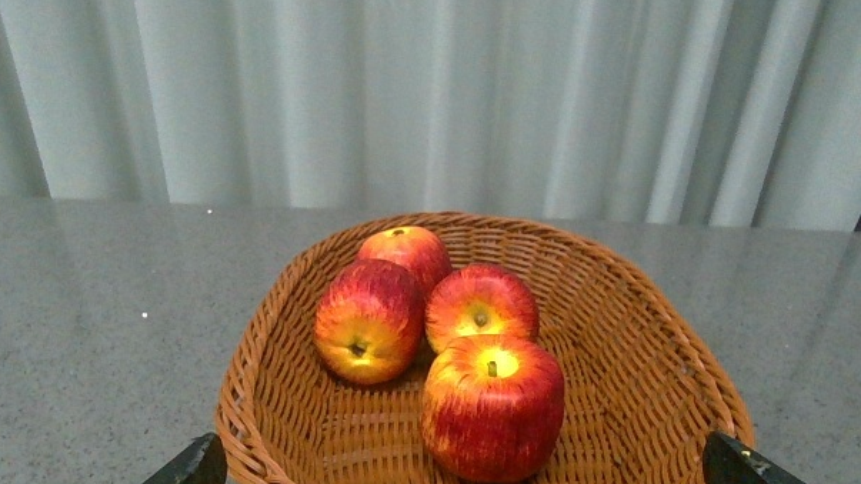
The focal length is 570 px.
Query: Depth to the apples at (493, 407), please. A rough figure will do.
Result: 244 millimeters
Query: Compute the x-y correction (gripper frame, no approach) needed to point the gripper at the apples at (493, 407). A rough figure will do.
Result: Right 30 millimeters, down 84 millimeters
